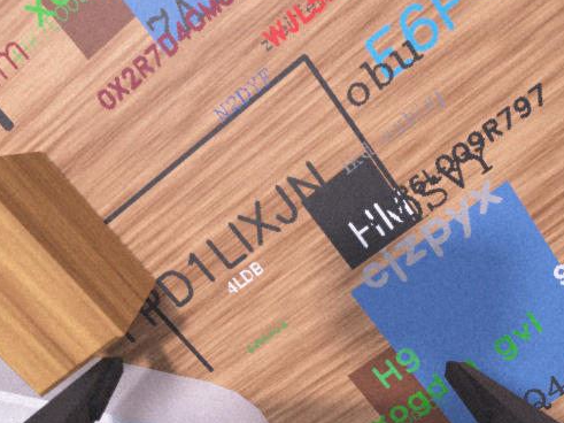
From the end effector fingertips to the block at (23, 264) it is 7.1 cm.
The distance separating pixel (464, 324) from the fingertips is 6.7 cm.
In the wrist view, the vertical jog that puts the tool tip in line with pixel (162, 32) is 8.8 cm up.
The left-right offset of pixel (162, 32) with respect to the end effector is 3.4 cm left.
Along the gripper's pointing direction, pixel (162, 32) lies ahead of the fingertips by 2.8 cm.
